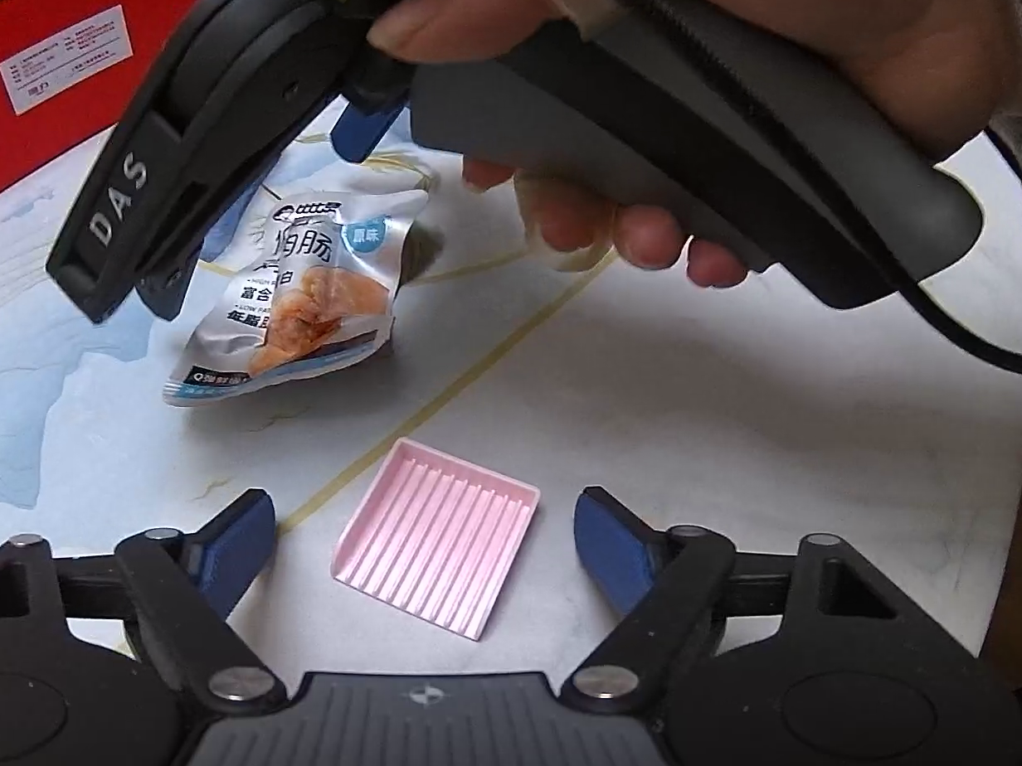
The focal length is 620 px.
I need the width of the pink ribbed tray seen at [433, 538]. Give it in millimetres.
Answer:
43 millimetres.
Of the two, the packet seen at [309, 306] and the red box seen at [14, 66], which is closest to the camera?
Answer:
The packet.
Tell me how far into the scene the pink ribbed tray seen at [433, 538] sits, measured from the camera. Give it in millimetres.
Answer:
160 millimetres.
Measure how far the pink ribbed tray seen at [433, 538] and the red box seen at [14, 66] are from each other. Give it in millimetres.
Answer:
322 millimetres.
